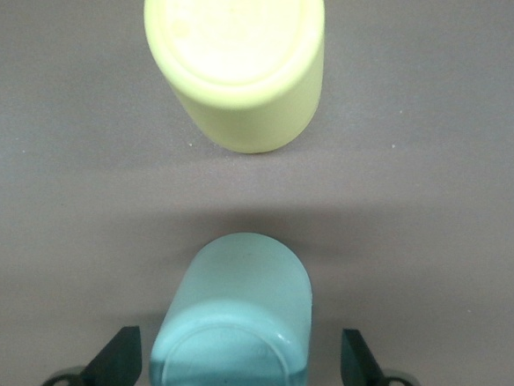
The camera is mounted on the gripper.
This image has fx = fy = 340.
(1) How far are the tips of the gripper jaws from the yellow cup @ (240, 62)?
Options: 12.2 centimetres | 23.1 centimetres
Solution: 12.2 centimetres
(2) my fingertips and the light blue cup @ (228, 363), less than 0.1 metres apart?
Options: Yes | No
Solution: Yes
